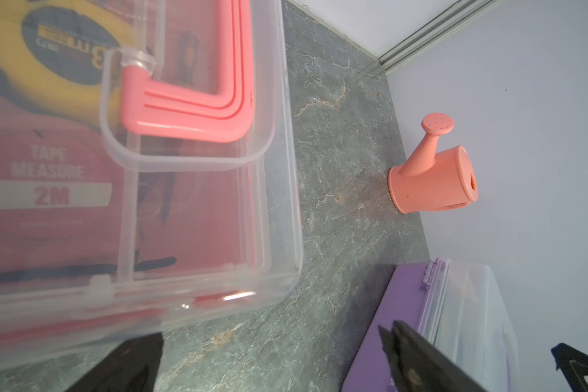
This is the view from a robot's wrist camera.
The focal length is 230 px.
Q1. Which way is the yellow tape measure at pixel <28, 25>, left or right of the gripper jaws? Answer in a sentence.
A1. The side of the gripper that the yellow tape measure at pixel <28, 25> is on is the left.

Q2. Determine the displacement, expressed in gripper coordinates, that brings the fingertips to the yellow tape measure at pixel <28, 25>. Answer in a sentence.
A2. In the end effector's frame, the offset from the fingertips to the yellow tape measure at pixel <28, 25> is 14.2 cm left, 11.5 cm up and 10.5 cm forward.

